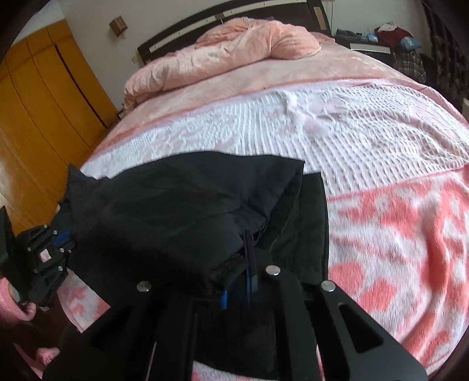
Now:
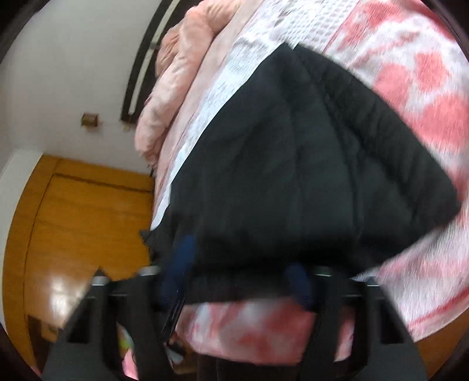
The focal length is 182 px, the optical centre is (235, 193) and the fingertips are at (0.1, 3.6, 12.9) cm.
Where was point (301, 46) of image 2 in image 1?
[319, 174]
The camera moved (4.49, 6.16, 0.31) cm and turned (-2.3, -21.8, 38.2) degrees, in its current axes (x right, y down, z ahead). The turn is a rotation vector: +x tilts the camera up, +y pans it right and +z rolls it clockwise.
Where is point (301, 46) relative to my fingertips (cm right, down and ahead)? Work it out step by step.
Same point in image 1: (319, 174)
Lens distortion: too large to triangulate
Depth by eye ≈ 13.7 cm
Right of the camera ≈ 7.0 cm
Down from the camera ≈ -15.8 cm
Offset = (right, down, depth) − fingertips = (7.0, -15.8, 13.7) − (0.1, 3.6, 12.9) = (6.9, -19.4, 0.8) cm
Between the fingers? no
